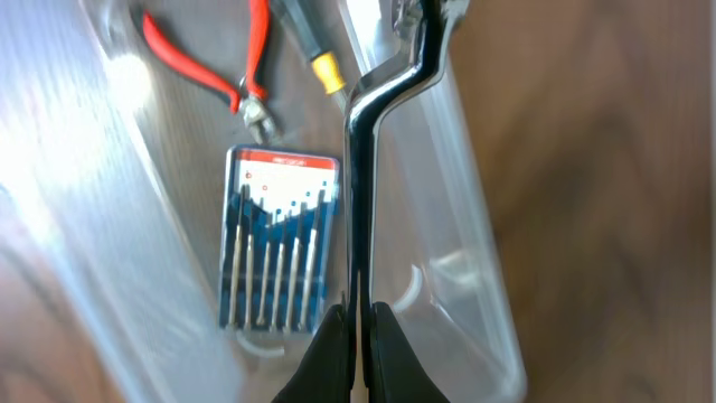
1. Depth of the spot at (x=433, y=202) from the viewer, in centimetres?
28.0 centimetres from the camera.
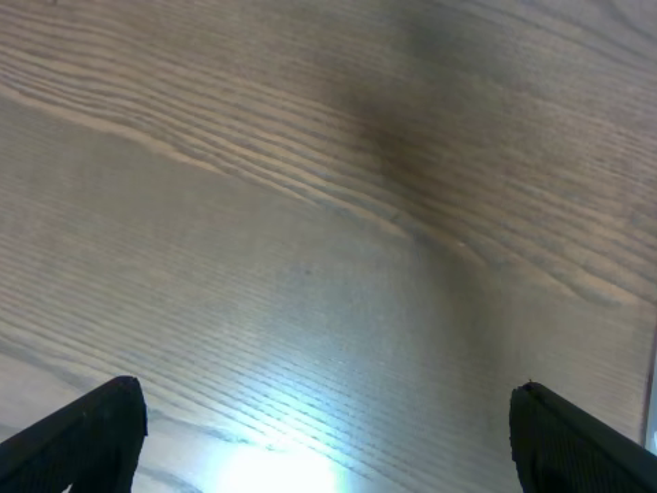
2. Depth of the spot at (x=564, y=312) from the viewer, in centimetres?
33.5 centimetres from the camera.
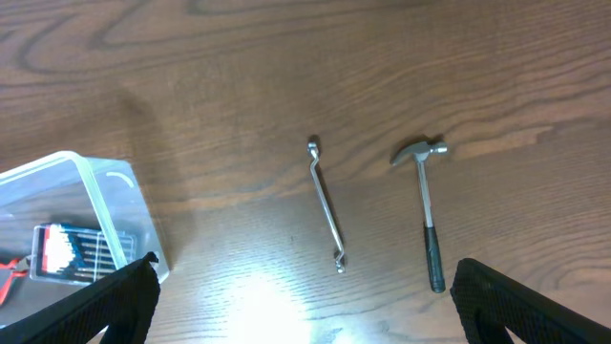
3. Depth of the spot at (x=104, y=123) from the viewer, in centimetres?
40.4 centimetres from the camera.
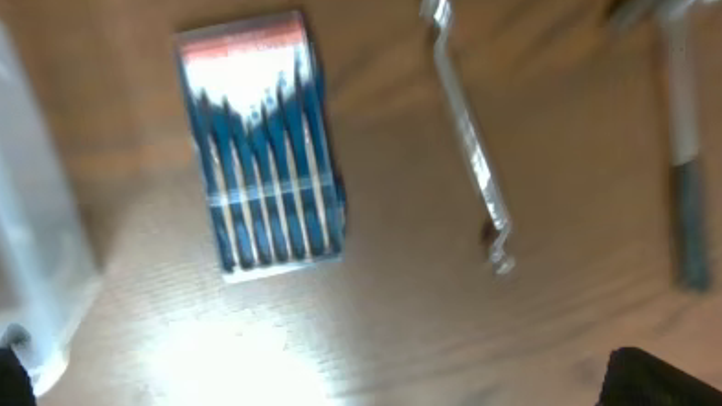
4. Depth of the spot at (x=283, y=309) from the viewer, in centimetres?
35.0 centimetres from the camera.
